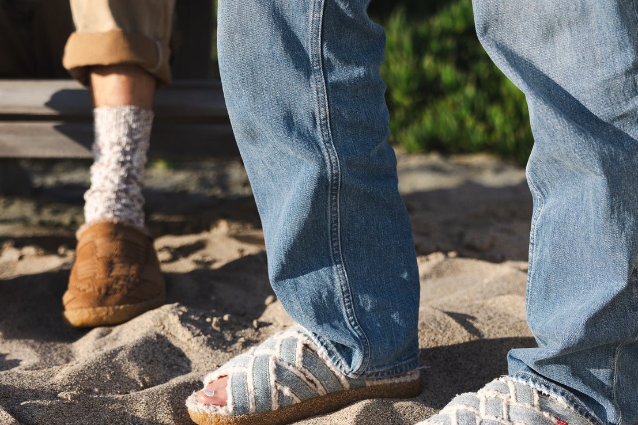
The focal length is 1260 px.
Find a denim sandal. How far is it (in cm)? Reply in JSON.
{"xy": [288, 387], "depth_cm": 130.5}
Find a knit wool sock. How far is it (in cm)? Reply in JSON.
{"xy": [119, 164], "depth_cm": 162.4}
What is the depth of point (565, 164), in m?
1.15
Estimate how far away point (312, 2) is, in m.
1.24
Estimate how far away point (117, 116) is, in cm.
162.5
